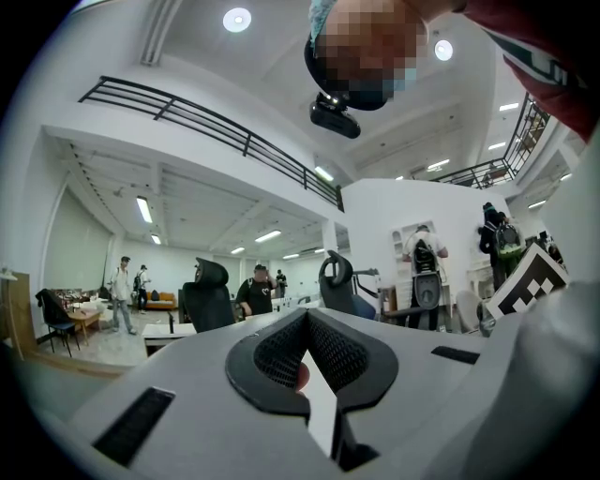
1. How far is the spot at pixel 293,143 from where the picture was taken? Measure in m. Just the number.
3.28
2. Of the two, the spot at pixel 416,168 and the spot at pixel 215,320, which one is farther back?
spot at pixel 416,168
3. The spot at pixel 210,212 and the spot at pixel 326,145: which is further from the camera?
spot at pixel 326,145
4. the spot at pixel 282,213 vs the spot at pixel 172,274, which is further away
spot at pixel 172,274
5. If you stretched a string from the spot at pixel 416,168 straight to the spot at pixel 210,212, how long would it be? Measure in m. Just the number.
8.95
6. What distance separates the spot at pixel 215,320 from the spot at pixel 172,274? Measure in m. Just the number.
5.65
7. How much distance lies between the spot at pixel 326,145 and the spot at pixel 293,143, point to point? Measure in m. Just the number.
1.50
